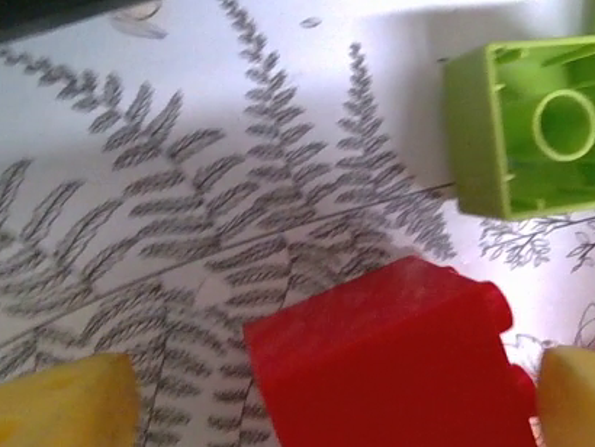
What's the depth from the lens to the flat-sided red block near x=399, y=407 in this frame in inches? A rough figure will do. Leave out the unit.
3
